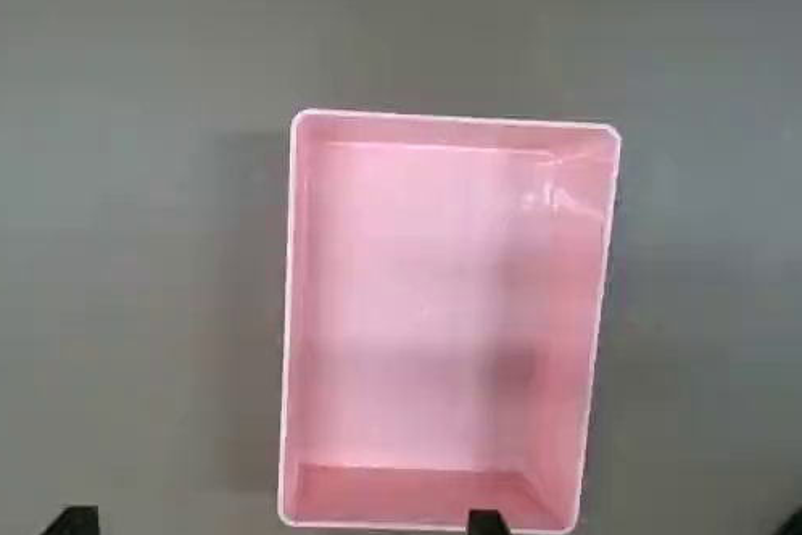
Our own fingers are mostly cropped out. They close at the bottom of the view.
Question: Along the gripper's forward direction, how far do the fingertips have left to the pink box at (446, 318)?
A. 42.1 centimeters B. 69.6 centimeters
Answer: A

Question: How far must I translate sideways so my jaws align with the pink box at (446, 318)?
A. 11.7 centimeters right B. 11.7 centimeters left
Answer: A

